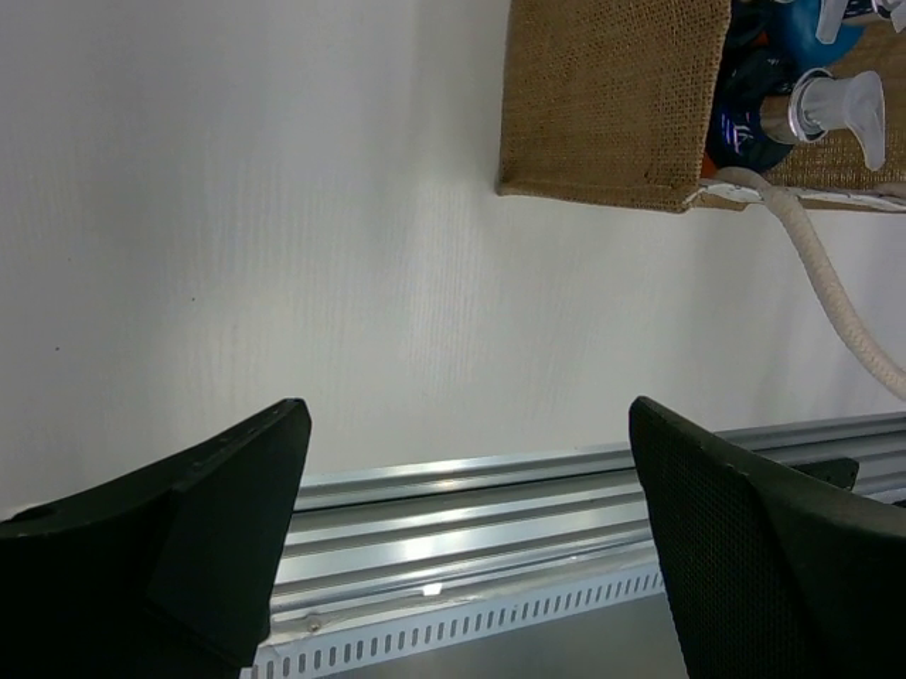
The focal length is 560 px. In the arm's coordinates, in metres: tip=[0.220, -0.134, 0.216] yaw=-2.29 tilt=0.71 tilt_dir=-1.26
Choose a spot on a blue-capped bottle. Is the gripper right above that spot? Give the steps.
Blue-capped bottle: pixel (823, 36)
Where the gripper would land: (328, 287)
Offset right in the image: about 0.148 m
Offset up in the image: about 0.109 m
Image right, in the arm's axes = (cos(yaw), sin(yaw)) = (cos(-2.29), sin(-2.29)) = (-0.659, -0.752)
Image up, in the arm's axes = (-sin(yaw), cos(yaw)) = (0.752, -0.659)
Move = offset right * image right + offset up * image up = 0.148 * (-0.659, -0.752) + 0.109 * (0.752, -0.659) = (-0.016, -0.183) m
New position = tip + move = (0.220, -0.134) + (-0.016, -0.183) = (0.204, -0.317) m
Distance to move = sqrt((-0.016)^2 + (-0.183)^2) = 0.184 m
Lined up (within 0.02 m)? 0.184 >= 0.02, so no
